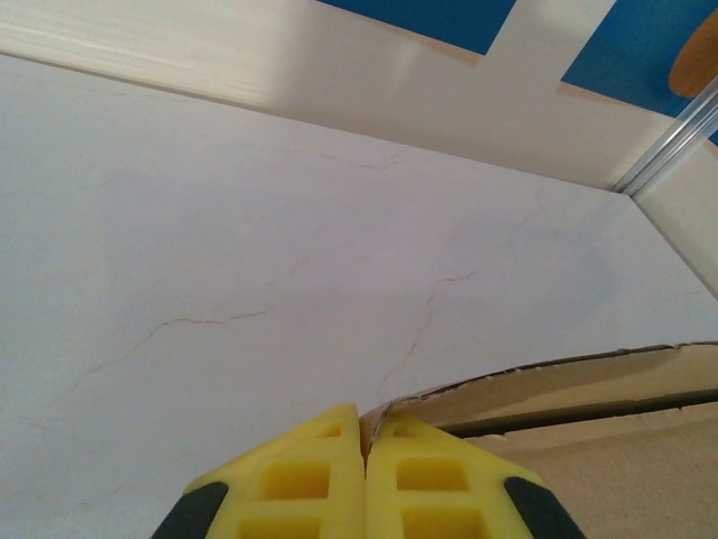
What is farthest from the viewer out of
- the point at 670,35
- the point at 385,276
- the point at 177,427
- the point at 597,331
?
the point at 670,35

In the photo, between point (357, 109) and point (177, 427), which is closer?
point (177, 427)

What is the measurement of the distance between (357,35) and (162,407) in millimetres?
415

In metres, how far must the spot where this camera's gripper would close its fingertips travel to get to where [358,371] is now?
0.236

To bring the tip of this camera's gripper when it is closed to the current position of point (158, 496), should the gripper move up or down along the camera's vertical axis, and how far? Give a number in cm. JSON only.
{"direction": "down", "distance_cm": 8.5}

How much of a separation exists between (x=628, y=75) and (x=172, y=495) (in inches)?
27.84

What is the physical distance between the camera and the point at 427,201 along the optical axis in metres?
0.508

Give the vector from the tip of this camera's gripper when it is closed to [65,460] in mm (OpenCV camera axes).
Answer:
(-154, 65, 133)

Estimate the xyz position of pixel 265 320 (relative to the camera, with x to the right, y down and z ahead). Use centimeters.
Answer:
(-7.0, 3.8, 32.6)

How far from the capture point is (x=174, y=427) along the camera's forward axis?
0.256 m

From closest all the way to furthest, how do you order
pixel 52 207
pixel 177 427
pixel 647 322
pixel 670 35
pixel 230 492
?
pixel 230 492
pixel 177 427
pixel 52 207
pixel 647 322
pixel 670 35

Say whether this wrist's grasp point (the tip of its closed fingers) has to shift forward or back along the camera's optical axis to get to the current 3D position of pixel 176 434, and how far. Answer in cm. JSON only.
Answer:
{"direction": "forward", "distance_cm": 16.0}

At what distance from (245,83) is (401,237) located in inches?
9.73

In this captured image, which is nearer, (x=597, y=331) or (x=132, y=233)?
(x=132, y=233)

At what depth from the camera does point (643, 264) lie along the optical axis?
60.0 centimetres

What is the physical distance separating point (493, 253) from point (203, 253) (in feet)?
1.001

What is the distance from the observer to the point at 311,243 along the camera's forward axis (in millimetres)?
396

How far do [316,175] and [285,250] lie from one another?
0.121 metres

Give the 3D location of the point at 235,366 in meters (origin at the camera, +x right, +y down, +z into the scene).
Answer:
(-0.083, 0.065, 0.294)

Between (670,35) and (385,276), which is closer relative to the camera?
(385,276)

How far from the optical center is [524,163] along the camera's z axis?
680mm

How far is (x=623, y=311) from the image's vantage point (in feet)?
1.654

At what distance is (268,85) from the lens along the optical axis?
49.8 cm

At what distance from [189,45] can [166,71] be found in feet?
0.125

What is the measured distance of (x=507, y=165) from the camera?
67.6 centimetres

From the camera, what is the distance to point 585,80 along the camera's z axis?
1.928 ft

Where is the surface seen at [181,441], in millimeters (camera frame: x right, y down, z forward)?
(-102, 99, 252)
